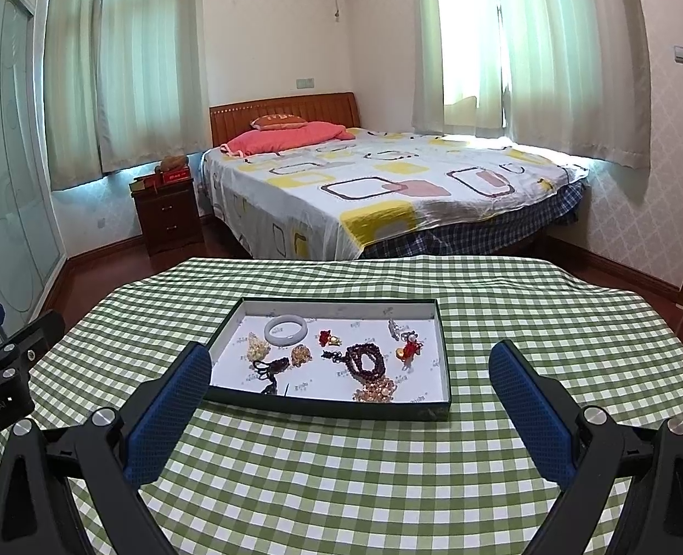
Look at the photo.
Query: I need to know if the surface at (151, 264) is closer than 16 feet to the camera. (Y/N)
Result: Y
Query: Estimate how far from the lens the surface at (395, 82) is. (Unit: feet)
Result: approximately 7.9 feet
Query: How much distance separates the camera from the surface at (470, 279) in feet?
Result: approximately 2.2 feet
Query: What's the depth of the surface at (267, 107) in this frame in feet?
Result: approximately 8.3 feet
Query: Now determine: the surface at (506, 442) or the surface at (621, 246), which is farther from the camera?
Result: the surface at (621, 246)
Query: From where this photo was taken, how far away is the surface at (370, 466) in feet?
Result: approximately 1.1 feet
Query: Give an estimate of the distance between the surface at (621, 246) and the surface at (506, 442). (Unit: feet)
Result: approximately 5.5 feet
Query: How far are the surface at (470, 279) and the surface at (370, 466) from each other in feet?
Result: approximately 1.5 feet
